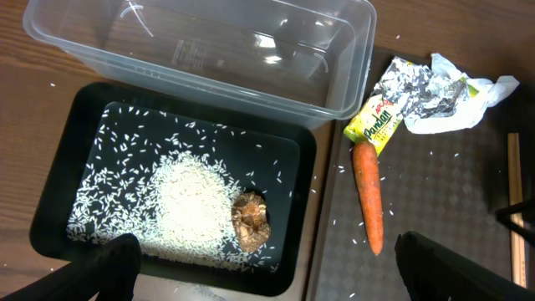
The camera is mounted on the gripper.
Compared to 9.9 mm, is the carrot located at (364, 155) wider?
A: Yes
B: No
A
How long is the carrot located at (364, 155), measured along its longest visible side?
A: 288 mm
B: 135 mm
B
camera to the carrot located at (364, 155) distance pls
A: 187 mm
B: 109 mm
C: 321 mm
C
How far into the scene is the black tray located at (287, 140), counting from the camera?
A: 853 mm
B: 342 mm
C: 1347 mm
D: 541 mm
B
